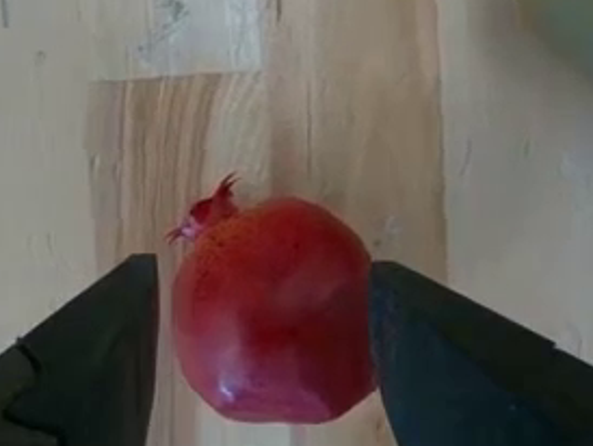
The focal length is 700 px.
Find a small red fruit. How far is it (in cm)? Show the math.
Pixel: (269, 308)
Edges: (267, 203), (276, 421)
Size in the image = √((276 − 267)² + (421 − 203)²) = 218 px
Actual size ≈ 4.3 cm
Distance = focal length × actual size / size in the image = 700 × 4.3 / 218 = 13.8 cm
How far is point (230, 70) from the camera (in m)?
0.165
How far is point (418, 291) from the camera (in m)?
0.092
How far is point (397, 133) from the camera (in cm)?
16.9
